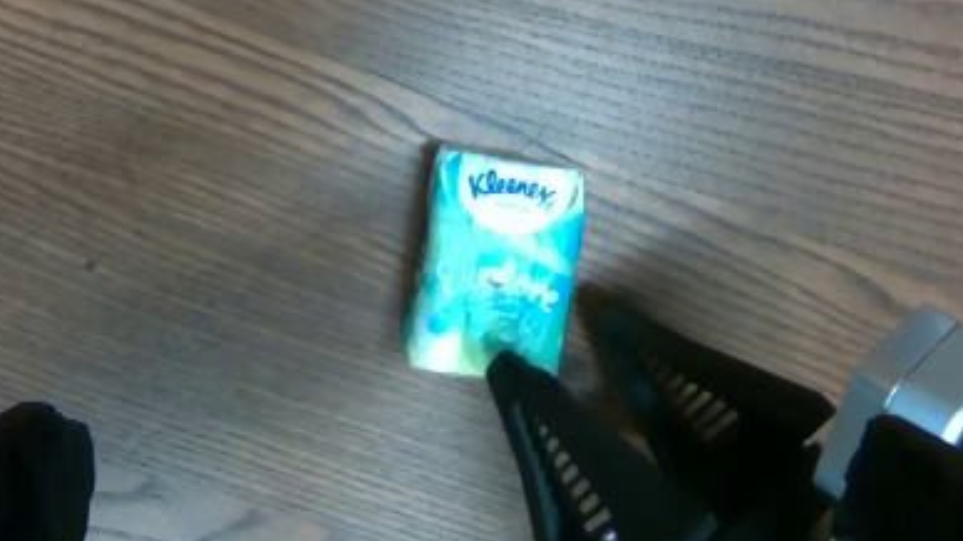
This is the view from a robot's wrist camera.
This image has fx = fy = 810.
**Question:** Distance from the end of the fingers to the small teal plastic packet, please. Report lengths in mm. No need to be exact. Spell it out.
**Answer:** one hundred seventy-four millimetres

